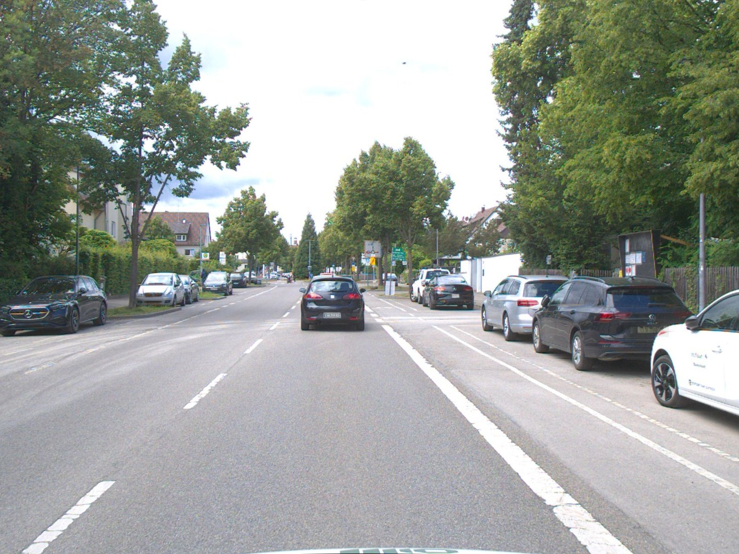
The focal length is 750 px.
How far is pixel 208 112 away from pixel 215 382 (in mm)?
20024

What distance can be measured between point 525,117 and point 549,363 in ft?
89.5

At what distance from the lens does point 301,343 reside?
53.7ft

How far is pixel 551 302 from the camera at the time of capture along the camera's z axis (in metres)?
14.3

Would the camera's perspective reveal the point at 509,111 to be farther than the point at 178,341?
Yes

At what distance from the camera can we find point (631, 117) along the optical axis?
1973 centimetres

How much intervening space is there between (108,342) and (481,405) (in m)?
11.1

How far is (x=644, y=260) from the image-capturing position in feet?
70.6

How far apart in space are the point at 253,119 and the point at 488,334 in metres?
14.6

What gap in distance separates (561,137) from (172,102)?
17.1 meters

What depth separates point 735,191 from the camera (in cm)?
1519

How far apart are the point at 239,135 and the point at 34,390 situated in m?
20.2

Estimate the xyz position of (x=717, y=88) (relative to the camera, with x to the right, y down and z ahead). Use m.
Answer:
(7.10, -3.68, 15.31)

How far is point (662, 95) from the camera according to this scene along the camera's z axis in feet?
68.5

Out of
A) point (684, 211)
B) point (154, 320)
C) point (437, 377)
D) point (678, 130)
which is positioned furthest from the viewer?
point (154, 320)

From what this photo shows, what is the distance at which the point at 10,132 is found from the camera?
81.0 ft

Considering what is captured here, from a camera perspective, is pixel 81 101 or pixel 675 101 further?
pixel 81 101

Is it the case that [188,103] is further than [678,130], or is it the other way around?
[188,103]

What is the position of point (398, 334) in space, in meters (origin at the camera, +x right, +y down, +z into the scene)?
(0.74, 1.38, 18.94)

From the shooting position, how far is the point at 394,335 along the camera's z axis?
60.0ft

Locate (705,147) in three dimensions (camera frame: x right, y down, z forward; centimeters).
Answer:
(688, -252, 1536)

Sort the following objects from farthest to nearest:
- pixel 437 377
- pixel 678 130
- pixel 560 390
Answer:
pixel 678 130
pixel 437 377
pixel 560 390

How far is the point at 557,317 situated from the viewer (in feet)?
44.6
